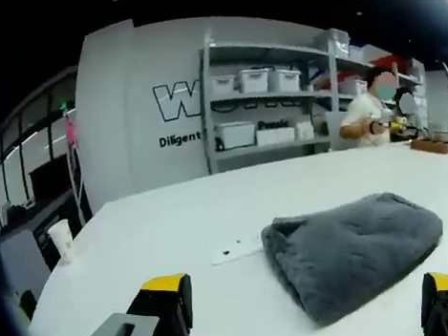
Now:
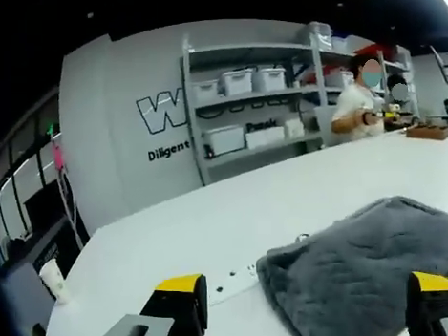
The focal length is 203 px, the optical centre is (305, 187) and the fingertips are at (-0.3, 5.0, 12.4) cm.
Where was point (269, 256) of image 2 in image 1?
[274, 223]
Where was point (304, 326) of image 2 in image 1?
[296, 279]
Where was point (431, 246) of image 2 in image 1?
[409, 231]
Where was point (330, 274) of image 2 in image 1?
[322, 242]
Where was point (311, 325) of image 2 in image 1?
[303, 278]
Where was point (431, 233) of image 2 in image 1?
[411, 221]
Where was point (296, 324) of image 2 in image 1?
[290, 277]
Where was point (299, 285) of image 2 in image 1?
[296, 249]
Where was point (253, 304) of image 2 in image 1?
[254, 265]
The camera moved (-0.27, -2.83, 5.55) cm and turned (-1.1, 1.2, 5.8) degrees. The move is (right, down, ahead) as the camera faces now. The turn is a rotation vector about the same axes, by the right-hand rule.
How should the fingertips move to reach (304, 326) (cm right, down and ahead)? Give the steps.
Match in image 1: (296, 279)
Lens distortion: too large to triangulate
Depth ~ 14.7 cm
Right of the camera ~ -0.1 cm
Down from the camera ~ 12.2 cm
From the fingertips = (right, down, depth) - fingertips = (-0.1, 12.2, 14.7) - (-0.3, 5.0, 12.4) = (0.2, 7.2, 2.3) cm
Between the fingers? no
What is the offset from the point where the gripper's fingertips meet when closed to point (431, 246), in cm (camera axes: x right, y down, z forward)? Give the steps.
Match in image 1: (409, 231)
Lens distortion: too large to triangulate
Depth ~ 19.8 cm
Right of the camera ~ 14.8 cm
Down from the camera ~ 7.0 cm
From the fingertips = (right, down, depth) - fingertips = (14.8, 7.0, 19.8) - (-0.3, 5.0, 12.4) = (15.1, 2.0, 7.4) cm
Between the fingers? no
